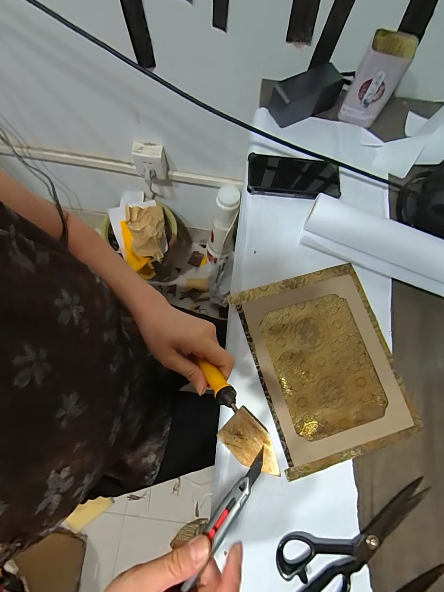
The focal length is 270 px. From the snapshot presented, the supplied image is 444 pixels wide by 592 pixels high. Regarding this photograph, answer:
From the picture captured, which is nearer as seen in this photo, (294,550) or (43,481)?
(43,481)

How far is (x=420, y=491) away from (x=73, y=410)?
0.472 meters

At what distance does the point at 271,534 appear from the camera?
33.2 cm

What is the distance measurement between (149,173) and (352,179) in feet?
1.927

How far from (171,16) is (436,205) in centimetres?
59.0

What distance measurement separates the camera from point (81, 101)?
2.439 feet

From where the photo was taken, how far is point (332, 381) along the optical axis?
0.403 m

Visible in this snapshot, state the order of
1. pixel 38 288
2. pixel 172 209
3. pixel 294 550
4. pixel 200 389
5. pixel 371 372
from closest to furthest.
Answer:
pixel 38 288
pixel 200 389
pixel 294 550
pixel 371 372
pixel 172 209

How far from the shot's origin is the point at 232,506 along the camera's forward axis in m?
0.195

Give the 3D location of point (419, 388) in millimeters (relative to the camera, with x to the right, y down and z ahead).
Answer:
(306, 146, 409)

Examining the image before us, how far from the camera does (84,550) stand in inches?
33.13

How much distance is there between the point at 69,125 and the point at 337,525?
1.095 metres

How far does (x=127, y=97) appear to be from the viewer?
2.320 ft

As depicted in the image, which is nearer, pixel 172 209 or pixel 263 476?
pixel 263 476

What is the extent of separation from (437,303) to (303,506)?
383 millimetres

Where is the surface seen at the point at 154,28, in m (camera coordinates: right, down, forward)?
(-0.135, -0.526, 0.586)

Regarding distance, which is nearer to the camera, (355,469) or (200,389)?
(200,389)

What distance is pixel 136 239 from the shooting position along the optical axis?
3.043 ft

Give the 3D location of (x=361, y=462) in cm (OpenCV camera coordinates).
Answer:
(20.1, 24.3, 36.9)

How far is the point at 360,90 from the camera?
0.515 metres

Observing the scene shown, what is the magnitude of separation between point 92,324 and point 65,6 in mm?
679

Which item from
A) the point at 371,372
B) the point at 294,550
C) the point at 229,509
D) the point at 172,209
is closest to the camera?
the point at 229,509

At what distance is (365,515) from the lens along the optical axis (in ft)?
1.138
